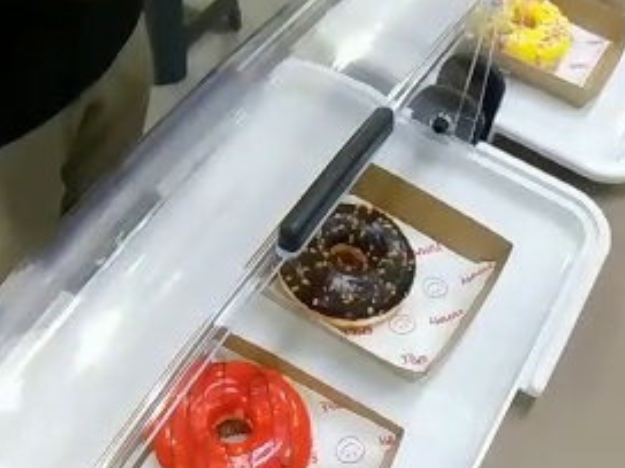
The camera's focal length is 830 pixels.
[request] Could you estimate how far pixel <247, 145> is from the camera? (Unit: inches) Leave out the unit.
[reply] 15.9
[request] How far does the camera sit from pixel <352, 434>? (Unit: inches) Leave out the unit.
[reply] 19.6
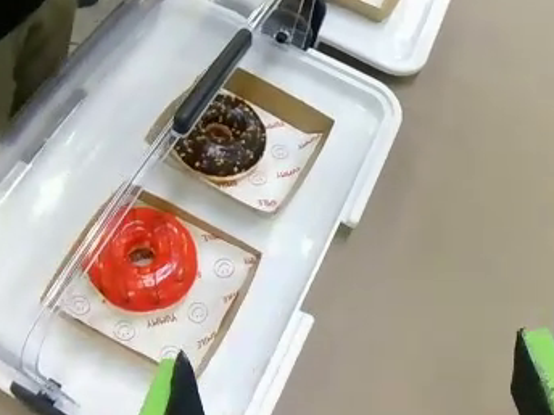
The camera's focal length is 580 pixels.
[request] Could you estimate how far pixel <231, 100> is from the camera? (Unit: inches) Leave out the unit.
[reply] 22.2
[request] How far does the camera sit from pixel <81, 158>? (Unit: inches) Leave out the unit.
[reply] 13.5
